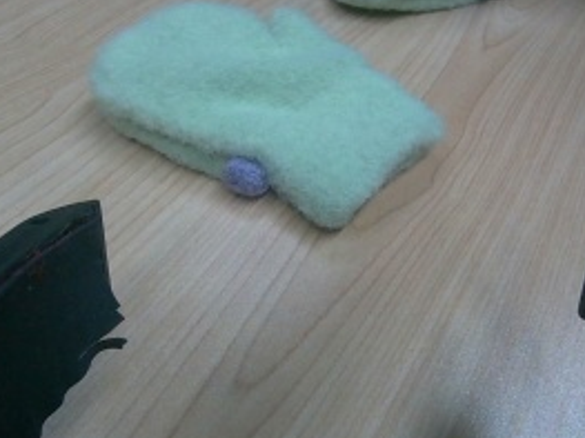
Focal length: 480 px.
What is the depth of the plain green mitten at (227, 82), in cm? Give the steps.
Real size ≈ 10.6 cm
Edges: (126, 32), (399, 168)
Apparent size = √((399 − 126)² + (168 − 32)²) = 305 px
Distance from the camera = focal length × real size / apparent size = 480 × 10.6 / 305 = 16.7 cm
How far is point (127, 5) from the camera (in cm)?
23.8
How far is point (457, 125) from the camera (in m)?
0.186
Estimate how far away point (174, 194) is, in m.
0.157
